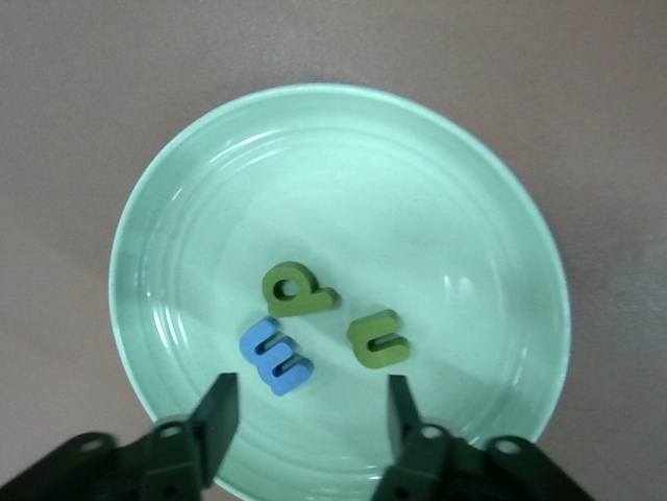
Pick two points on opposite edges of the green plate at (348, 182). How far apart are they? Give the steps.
Physical size ≈ 19.4 cm
Edges: (123, 362), (539, 214)
Size in pixels = √((539 - 123)² + (362 - 214)²) = 442 px
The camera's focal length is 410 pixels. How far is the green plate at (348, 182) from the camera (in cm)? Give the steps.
Depth = focal length × physical size / size in pixels = 410 × 19.4 / 442 = 18.0 cm
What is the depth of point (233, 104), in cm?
15.9
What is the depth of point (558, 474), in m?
0.10
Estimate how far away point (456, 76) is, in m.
0.16
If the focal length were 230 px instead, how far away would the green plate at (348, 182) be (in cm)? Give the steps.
Depth = focal length × physical size / size in pixels = 230 × 19.4 / 442 = 10.1 cm
